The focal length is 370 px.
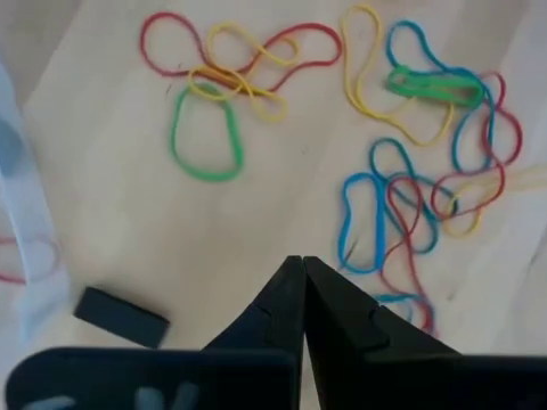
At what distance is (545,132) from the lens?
297mm

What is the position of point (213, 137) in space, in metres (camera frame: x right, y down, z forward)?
(-0.041, -0.046, 0.249)

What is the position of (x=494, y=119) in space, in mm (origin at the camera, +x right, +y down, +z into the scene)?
(168, -66, 289)

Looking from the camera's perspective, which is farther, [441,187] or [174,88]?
[441,187]

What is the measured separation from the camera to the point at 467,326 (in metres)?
0.285

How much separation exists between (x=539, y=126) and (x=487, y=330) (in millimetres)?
164

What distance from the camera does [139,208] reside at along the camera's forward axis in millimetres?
240

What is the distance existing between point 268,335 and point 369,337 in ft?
0.055

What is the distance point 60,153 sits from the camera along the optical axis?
231 millimetres

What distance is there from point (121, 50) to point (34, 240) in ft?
0.446

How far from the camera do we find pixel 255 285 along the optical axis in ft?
0.835

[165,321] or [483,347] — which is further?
[483,347]

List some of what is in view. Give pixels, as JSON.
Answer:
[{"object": "bin", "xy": [8, 171]}]

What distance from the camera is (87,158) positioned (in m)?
0.234

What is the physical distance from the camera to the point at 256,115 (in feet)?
0.837

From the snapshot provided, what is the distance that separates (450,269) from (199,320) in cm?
18.8

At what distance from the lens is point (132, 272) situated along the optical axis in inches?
9.41
